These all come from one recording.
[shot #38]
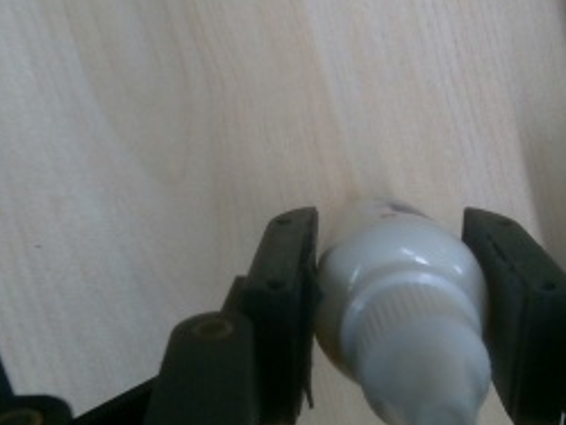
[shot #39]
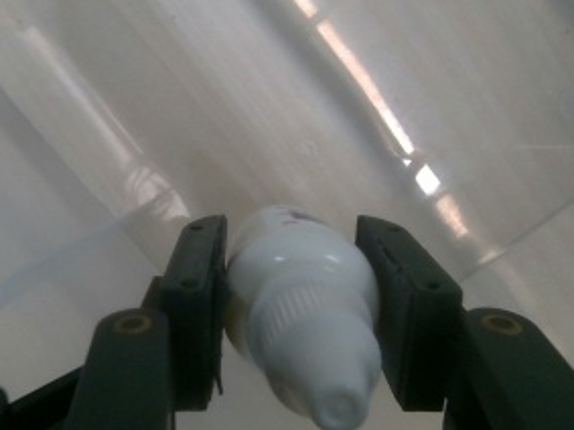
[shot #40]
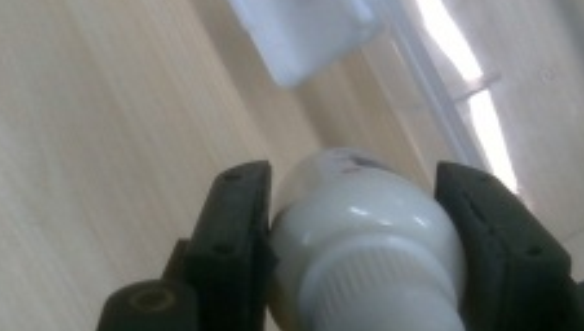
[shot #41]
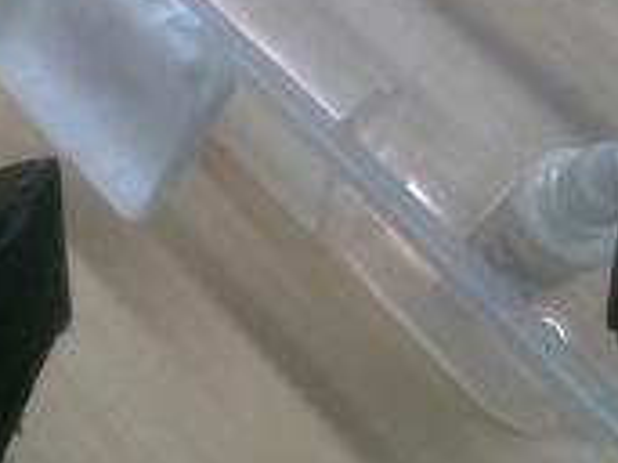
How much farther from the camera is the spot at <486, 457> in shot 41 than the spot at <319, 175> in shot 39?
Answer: 3.0 inches
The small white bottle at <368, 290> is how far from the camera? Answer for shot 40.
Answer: 2.8 inches
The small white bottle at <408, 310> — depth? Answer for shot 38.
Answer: 2.7 inches
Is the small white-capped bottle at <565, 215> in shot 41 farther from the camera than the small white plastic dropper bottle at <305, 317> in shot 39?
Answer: yep
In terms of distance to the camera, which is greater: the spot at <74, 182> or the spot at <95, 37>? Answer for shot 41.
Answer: the spot at <74, 182>
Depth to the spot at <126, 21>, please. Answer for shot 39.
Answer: 5.6 inches
